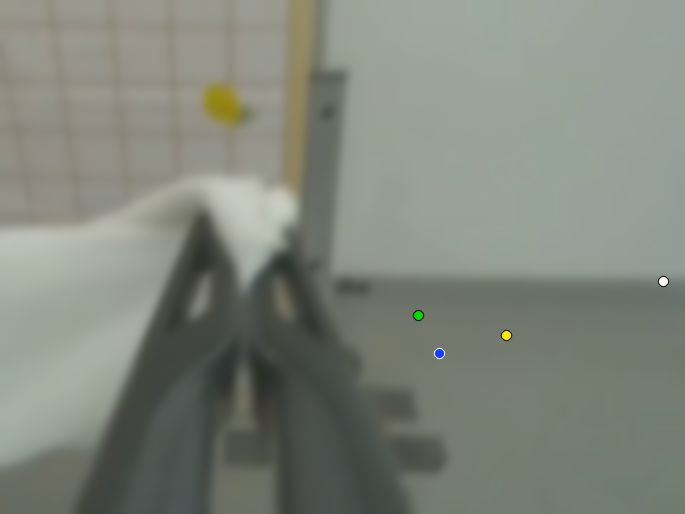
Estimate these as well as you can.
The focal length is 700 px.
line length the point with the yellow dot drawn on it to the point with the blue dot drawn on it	0.101 m
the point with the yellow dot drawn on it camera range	1.038 m
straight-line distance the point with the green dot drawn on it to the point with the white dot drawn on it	0.319 m
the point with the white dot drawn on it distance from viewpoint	1.014 m
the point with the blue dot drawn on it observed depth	1.007 m
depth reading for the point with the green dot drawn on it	1.027 m
